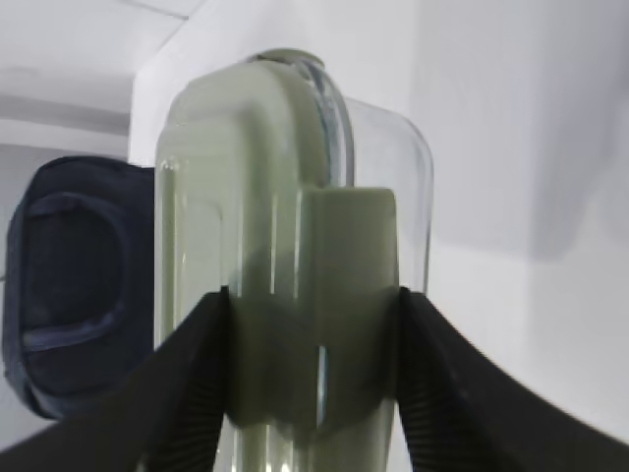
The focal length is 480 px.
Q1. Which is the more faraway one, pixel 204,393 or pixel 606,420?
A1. pixel 606,420

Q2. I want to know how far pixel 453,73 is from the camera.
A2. 10.4 inches

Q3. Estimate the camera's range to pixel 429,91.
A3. 11.0 inches

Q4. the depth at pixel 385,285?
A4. 4.4 inches

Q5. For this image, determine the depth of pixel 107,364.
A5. 15.6 inches

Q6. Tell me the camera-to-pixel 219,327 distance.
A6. 3.9 inches

